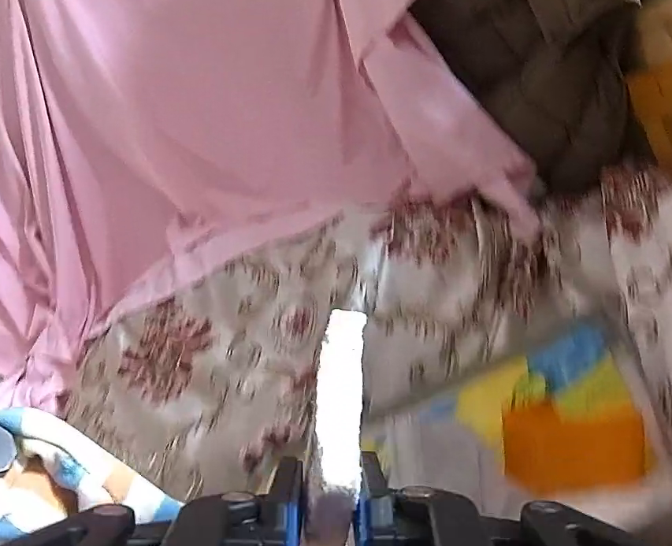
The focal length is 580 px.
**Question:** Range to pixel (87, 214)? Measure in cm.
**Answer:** Close to 107.8 cm.

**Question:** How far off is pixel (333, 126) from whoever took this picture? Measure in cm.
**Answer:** I'd say 103.2 cm.

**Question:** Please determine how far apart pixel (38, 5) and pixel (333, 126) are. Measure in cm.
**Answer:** 70.9 cm or so.

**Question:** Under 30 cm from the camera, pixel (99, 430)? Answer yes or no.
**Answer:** No.

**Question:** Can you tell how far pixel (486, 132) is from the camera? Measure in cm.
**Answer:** Depth: 71.0 cm.

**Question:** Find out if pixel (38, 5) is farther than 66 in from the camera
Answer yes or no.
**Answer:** No.

